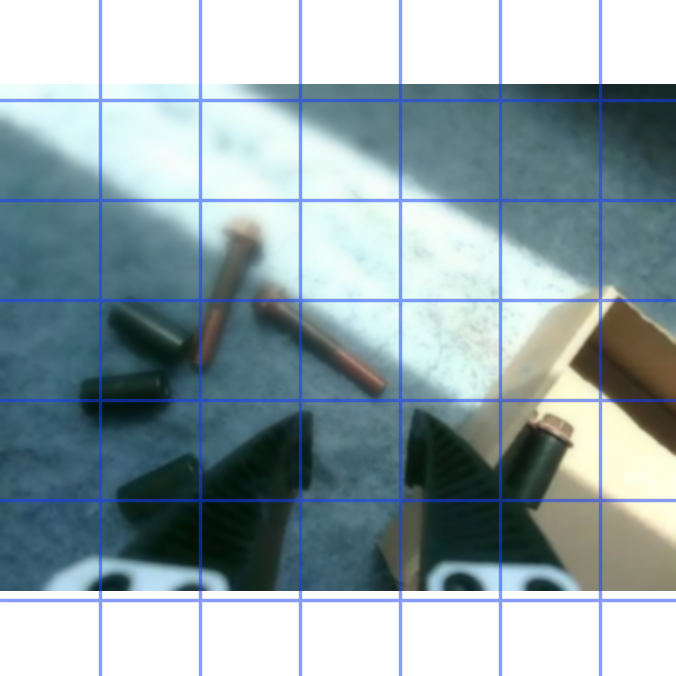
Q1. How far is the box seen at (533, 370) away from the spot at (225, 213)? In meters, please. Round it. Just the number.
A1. 0.17

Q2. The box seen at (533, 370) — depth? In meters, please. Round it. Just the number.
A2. 0.21

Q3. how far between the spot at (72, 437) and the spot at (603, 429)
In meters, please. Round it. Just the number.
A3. 0.26

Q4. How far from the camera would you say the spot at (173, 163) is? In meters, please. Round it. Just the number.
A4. 0.24

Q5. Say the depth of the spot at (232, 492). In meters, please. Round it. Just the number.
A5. 0.09

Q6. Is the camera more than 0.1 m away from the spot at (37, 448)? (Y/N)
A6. Y

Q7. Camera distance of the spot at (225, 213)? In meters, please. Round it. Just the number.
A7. 0.24

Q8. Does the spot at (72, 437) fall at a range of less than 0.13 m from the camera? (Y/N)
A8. N

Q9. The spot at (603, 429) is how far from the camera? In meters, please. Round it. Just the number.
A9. 0.25

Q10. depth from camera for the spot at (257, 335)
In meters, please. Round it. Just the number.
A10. 0.23

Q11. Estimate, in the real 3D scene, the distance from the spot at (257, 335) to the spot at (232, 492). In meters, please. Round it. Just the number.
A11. 0.15

